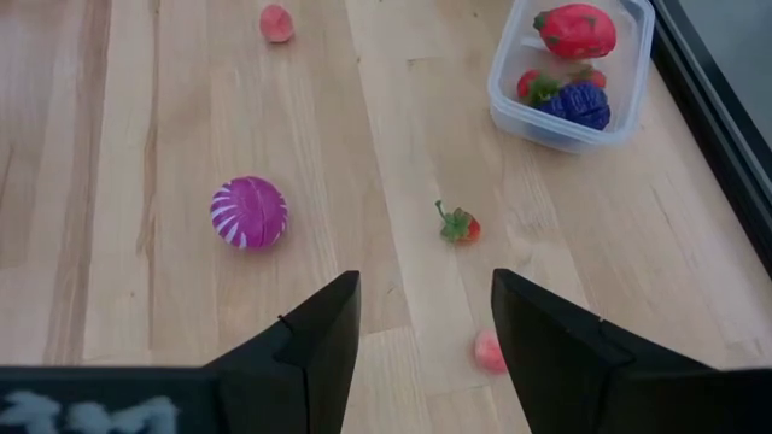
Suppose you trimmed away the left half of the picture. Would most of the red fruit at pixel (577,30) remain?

yes

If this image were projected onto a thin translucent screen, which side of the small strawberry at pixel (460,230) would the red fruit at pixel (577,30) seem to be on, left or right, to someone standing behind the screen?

left

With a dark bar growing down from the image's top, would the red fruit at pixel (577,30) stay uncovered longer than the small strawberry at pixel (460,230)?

no

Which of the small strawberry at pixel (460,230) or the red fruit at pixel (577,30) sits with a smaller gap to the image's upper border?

the red fruit

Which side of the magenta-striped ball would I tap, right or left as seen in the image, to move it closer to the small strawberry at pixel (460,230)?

left

